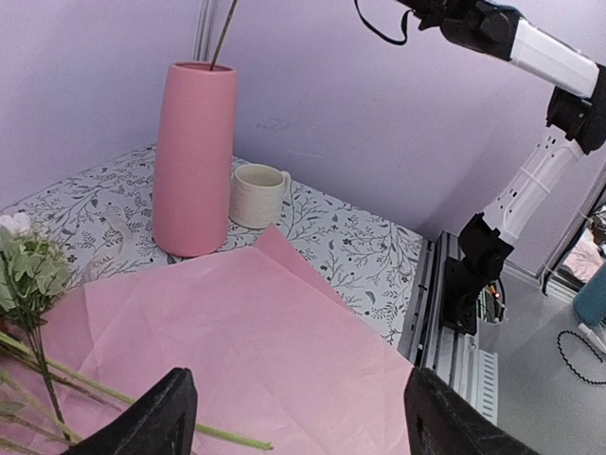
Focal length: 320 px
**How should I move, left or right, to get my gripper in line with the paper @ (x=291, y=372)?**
It's left for the paper @ (x=291, y=372).

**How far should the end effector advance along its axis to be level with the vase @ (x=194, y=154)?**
Looks like 31.6 cm.

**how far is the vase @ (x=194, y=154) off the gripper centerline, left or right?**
I'd say 13.2 cm left.

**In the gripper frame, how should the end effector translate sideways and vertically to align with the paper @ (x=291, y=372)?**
Shift 1.1 cm left and 22.1 cm down.

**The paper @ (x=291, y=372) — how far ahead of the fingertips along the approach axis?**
Approximately 18.0 cm.

